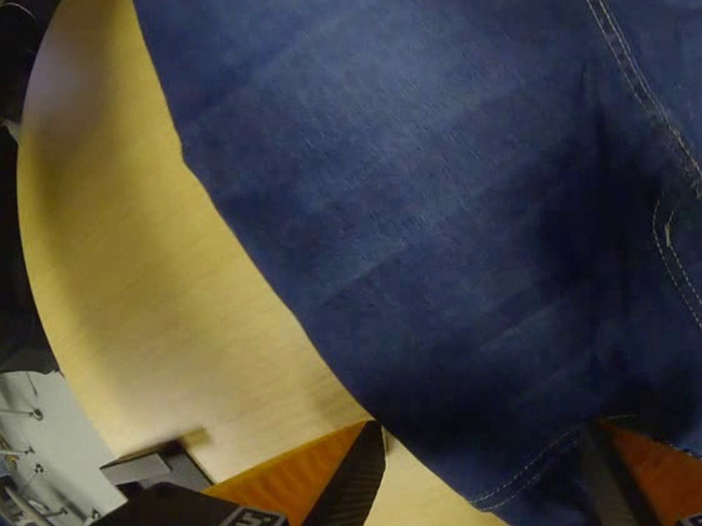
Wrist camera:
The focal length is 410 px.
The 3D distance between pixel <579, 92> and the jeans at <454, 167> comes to 6cm.
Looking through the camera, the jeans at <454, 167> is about 13cm away.
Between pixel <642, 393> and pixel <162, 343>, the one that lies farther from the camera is pixel <162, 343>.
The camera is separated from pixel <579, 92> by 12cm.
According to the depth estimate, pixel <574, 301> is 12cm from the camera.
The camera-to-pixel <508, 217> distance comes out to 12cm.
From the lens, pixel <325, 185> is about 14cm away.
